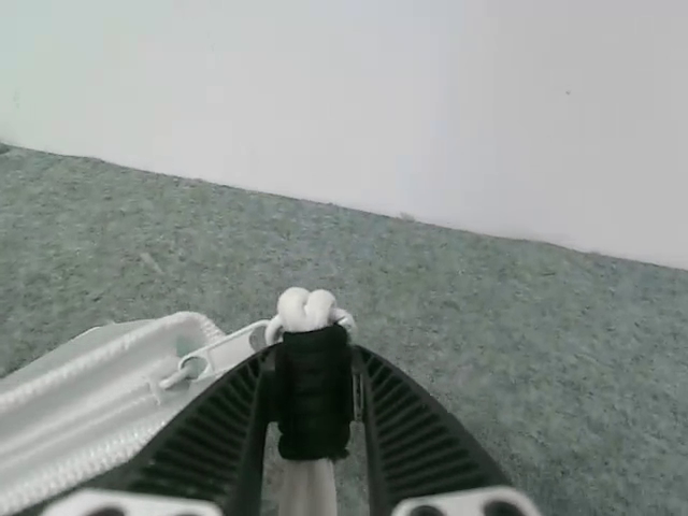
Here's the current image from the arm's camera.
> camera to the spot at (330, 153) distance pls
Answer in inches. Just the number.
17
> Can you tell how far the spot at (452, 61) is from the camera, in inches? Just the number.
14
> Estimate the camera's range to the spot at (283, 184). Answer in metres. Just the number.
0.45
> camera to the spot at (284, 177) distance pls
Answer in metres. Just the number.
0.45
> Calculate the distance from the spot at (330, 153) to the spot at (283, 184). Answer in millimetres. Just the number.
56
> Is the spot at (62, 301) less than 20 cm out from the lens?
nope
